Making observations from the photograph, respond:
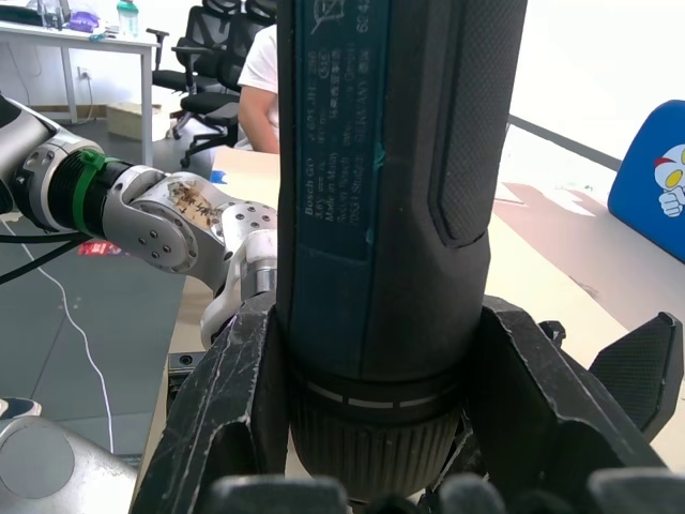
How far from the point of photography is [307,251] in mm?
66

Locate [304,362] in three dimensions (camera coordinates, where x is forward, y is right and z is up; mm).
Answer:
(74, -7, -19)

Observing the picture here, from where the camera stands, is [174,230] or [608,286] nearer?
[174,230]

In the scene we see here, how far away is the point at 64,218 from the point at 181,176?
8.8 cm

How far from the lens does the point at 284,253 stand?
0.07 meters

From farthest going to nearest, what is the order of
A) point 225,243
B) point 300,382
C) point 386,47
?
point 225,243 → point 300,382 → point 386,47

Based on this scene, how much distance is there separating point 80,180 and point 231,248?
0.12 m

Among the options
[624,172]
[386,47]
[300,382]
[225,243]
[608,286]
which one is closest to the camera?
[386,47]

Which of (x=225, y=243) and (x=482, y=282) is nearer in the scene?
(x=482, y=282)

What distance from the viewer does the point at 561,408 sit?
0.189 ft

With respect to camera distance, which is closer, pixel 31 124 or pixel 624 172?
pixel 31 124

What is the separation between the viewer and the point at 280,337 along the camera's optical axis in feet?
0.26

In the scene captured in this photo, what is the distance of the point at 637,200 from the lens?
63.7cm

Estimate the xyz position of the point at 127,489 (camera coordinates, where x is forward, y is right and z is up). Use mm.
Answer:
(336, -174, -192)

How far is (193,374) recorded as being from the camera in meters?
0.07

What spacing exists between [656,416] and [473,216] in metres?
0.12

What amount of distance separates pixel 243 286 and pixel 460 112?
0.18m

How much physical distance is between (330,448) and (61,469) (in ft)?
1.10

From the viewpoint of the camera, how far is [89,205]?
0.28 m

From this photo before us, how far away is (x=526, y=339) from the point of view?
6.9 cm

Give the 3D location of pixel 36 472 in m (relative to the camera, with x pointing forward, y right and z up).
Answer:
(0.299, -0.221, -0.158)

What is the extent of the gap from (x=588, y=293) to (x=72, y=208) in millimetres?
469

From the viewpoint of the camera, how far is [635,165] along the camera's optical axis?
2.133ft
